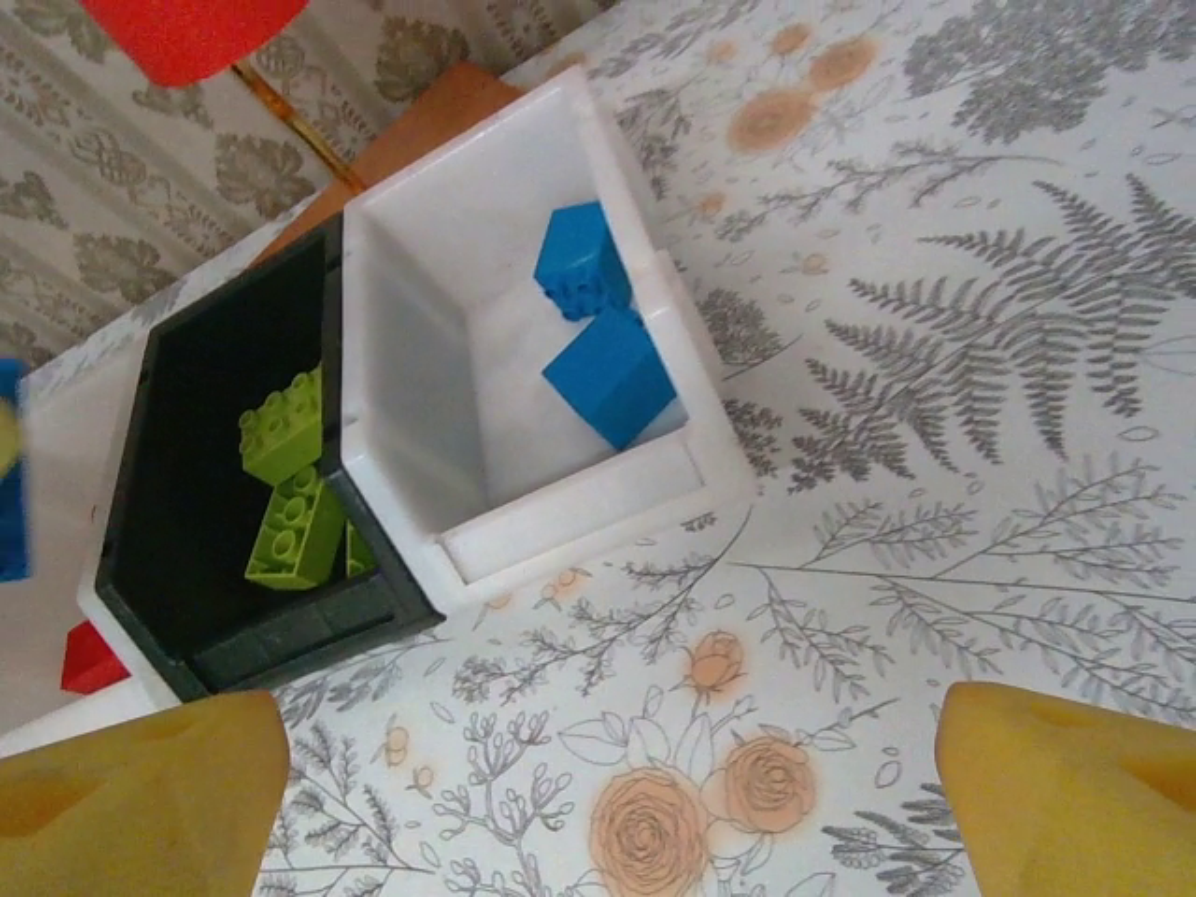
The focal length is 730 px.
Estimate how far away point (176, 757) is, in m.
0.07
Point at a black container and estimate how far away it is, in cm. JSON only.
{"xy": [213, 630], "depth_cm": 30.1}
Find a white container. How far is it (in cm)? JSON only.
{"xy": [492, 486], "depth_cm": 30.9}
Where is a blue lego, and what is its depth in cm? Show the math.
Pixel: (608, 372)
Endpoints: (578, 335), (657, 414)
Apparent span = √((657 - 578)² + (414 - 335)²) = 112 px
Actual span ≈ 4.3 cm
Distance = focal length · actual span / apparent span = 730 · 4.3 / 112 = 28.0 cm
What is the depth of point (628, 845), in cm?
22.4
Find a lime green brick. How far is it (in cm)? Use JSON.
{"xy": [301, 531], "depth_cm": 32.6}
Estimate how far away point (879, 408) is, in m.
0.25
